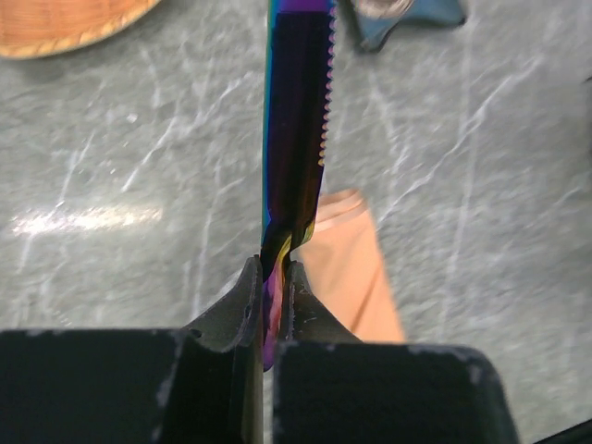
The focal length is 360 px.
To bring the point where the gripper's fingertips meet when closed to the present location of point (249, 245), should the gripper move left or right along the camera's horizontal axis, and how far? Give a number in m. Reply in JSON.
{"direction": "left", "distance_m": 0.039}

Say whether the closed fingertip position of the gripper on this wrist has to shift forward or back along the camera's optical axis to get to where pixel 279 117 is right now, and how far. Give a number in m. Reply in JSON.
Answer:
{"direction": "back", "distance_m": 0.043}

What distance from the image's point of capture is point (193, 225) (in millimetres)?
338

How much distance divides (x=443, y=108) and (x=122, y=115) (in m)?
0.358

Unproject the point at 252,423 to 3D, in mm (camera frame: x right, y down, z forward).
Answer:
(-9, 41, 74)

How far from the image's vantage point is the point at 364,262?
37.1 centimetres

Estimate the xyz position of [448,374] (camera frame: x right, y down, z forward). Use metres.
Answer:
(0.013, 0.013, 0.031)

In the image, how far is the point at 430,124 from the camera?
0.432 m

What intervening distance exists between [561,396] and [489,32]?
0.495 meters

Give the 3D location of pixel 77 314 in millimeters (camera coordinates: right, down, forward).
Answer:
(-185, 76, 304)

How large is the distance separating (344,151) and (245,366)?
0.357 meters

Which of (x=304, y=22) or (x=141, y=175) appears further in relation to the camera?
(x=141, y=175)

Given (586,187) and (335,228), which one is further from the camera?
(586,187)

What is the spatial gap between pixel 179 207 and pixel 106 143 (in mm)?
83

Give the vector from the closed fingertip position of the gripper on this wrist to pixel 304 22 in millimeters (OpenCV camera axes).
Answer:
(8, -70, -56)

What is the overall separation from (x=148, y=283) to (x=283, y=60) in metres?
0.277

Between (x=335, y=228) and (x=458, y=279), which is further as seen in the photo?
(x=458, y=279)

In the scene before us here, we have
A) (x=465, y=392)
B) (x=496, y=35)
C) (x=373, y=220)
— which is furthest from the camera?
(x=496, y=35)

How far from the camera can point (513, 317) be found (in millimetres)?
463

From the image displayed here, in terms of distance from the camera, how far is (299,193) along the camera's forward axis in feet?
0.393

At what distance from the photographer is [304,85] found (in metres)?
0.101

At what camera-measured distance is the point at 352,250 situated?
36.3 cm

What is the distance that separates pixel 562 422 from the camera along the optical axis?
0.483 meters

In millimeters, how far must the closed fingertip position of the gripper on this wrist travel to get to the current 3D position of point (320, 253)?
198

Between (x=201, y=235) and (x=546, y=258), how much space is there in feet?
1.490

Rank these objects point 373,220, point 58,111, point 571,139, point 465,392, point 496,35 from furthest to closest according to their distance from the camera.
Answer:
point 571,139 → point 496,35 → point 373,220 → point 58,111 → point 465,392

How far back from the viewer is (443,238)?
431mm
